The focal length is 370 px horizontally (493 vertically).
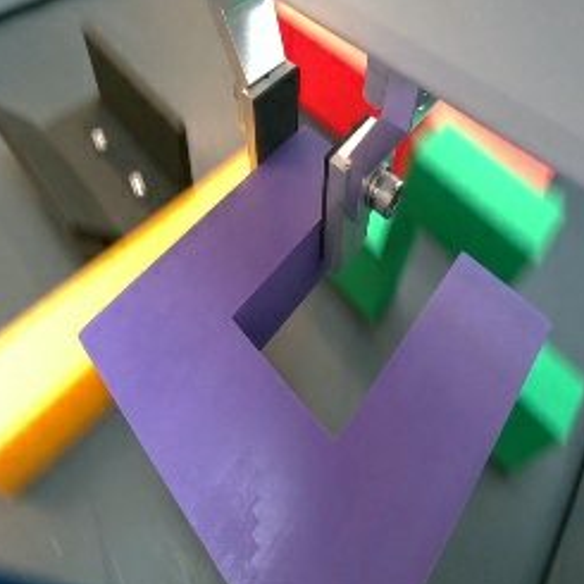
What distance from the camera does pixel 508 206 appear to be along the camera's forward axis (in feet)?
0.509

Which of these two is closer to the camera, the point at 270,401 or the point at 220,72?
the point at 270,401

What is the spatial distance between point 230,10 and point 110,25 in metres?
0.323

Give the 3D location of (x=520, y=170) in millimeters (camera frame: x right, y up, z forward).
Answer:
(146, 58, 238)

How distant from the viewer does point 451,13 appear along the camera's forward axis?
61 millimetres

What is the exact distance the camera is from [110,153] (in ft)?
0.923

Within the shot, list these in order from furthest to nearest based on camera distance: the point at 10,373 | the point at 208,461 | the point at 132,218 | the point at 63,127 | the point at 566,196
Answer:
the point at 566,196
the point at 63,127
the point at 132,218
the point at 10,373
the point at 208,461

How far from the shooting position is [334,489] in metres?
0.094

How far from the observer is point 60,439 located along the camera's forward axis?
18.8 cm

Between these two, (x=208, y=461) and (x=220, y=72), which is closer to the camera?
(x=208, y=461)

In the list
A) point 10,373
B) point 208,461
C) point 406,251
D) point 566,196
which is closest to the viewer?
point 208,461

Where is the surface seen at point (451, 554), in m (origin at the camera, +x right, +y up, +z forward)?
(0.081, -0.100, 0.188)

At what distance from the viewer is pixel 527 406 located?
0.179 m

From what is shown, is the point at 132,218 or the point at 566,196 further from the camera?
the point at 566,196

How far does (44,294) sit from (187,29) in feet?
0.835

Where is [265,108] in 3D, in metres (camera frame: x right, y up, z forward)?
(-0.010, 0.051, 0.138)

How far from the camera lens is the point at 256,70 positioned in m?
0.134

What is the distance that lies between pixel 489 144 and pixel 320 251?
170 millimetres

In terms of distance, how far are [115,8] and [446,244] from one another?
391 mm

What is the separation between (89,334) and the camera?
11.5 centimetres

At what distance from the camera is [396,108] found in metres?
0.113

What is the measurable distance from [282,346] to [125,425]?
9.5 centimetres

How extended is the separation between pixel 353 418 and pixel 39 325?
0.164m
